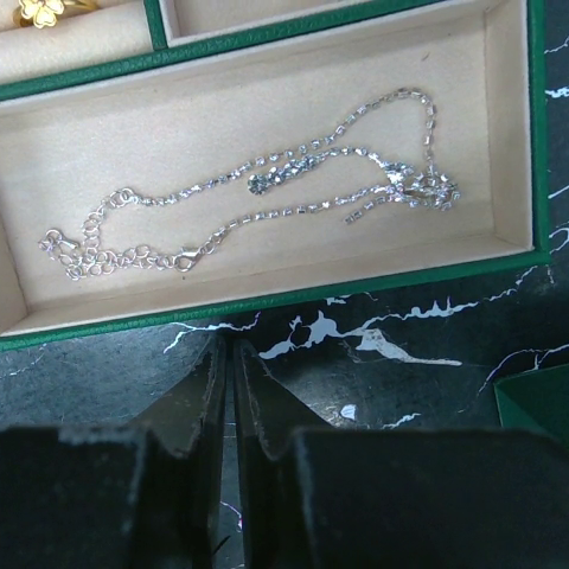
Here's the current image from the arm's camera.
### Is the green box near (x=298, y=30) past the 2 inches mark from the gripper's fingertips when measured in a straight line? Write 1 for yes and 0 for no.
1

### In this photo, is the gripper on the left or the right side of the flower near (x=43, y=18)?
Right.

